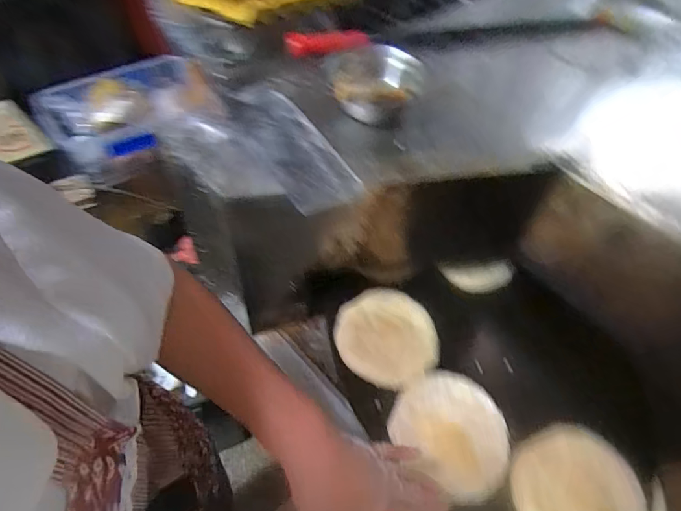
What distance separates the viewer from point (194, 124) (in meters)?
0.523

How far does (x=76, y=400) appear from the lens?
23.7 cm

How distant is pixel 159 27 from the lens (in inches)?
39.15

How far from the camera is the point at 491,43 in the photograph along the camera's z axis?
2.390ft

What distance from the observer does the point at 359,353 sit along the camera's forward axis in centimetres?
61.2

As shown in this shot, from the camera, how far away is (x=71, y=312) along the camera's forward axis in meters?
0.222

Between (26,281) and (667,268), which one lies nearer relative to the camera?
(26,281)

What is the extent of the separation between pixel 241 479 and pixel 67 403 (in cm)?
125.7

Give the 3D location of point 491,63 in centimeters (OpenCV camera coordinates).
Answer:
(26.1, -33.3, 76.2)

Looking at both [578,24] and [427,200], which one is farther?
[578,24]

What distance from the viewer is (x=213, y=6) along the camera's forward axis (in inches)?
36.82

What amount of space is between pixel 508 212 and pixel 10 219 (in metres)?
0.596

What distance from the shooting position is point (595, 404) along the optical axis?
56.7 centimetres

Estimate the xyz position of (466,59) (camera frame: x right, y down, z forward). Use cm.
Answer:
(21.2, -33.0, 74.0)

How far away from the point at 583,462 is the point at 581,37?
0.680 metres

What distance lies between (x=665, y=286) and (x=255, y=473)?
121.7 cm

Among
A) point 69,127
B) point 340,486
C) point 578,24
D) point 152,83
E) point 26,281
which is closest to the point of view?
point 26,281

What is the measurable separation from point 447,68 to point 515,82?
0.506 feet

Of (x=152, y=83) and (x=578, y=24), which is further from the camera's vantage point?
(x=152, y=83)

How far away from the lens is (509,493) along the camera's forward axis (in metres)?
0.515

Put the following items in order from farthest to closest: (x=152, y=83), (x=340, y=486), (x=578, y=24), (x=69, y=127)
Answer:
(x=152, y=83) → (x=69, y=127) → (x=578, y=24) → (x=340, y=486)

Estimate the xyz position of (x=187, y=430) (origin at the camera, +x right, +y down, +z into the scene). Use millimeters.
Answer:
(-199, 228, 572)

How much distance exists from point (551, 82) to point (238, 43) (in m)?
0.618
